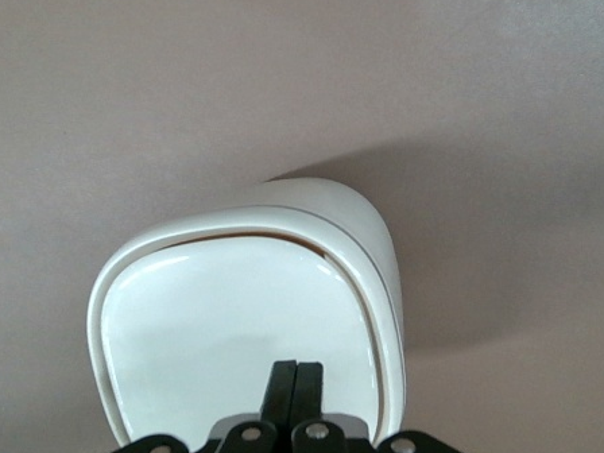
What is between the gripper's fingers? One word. Nothing
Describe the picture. A black gripper is in front of a glossy white lidded container, which casts a shadow on a plain greyish-brown surface.
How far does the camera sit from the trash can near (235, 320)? 0.207 m
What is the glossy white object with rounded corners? It looks like a small trash can with a lid.
